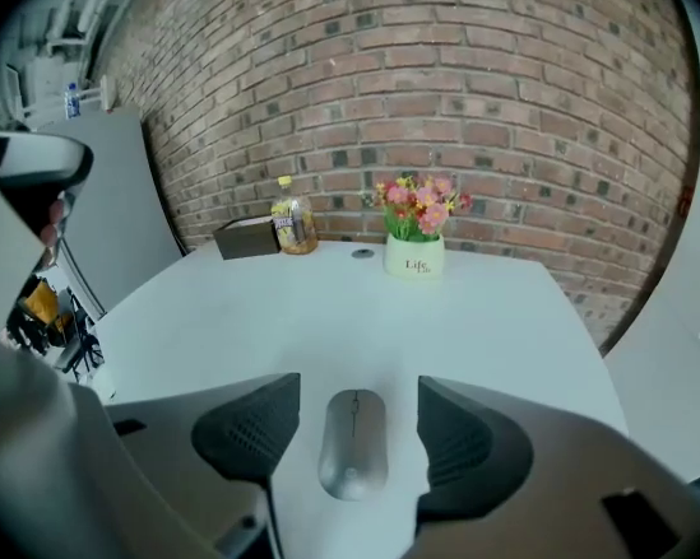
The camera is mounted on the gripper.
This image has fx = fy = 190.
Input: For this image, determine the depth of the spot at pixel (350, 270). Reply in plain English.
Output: The spot at pixel (350, 270) has a depth from the camera of 43.3 cm.
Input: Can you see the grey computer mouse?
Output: Yes
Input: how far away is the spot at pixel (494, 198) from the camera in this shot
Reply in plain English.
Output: Looking through the camera, the spot at pixel (494, 198) is about 38.4 cm away.
